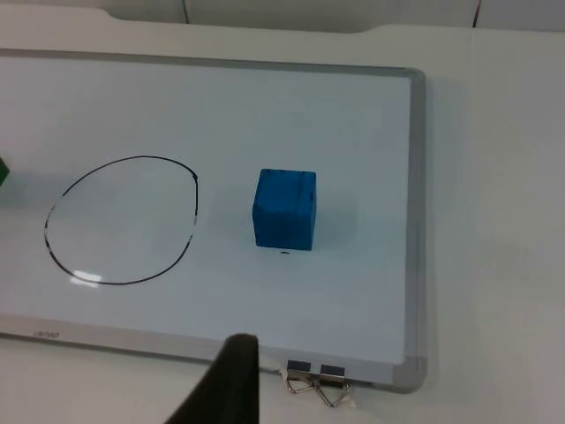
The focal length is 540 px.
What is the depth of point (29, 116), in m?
0.617
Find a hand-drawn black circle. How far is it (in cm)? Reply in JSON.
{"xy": [119, 221], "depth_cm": 50.5}
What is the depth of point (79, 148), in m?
0.575
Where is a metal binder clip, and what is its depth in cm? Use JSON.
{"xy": [309, 385], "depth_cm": 39.6}
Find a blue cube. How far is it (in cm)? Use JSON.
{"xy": [284, 209], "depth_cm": 43.1}
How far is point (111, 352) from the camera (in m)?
0.424
